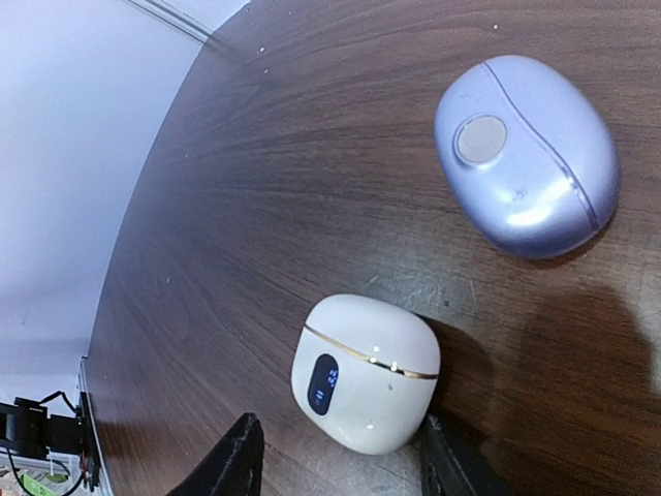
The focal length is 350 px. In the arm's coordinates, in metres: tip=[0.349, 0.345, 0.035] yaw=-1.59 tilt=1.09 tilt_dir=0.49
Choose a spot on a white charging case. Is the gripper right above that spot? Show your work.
White charging case: pixel (366, 367)
Spot straight below the gripper: (340, 433)
Gap right in the picture ≈ 0.014 m
Gap up in the picture ≈ 0.018 m
Picture right, in the arm's axes = (cos(yaw), sin(yaw)) = (cos(-1.59), sin(-1.59)) = (-0.019, -1.000)
Picture up, in the arm's axes = (-sin(yaw), cos(yaw)) = (1.000, -0.019)
Move = gap right · picture right + gap up · picture up = 0.014 · (-0.019, -1.000) + 0.018 · (1.000, -0.019) = (0.018, -0.014) m
New position = tip + move = (0.349, 0.345) + (0.018, -0.014) = (0.367, 0.331) m
Distance to move = √(0.018² + (-0.014)²) = 0.023 m
Lined up (within 0.02 m)? 0.023 ≥ 0.02, so no
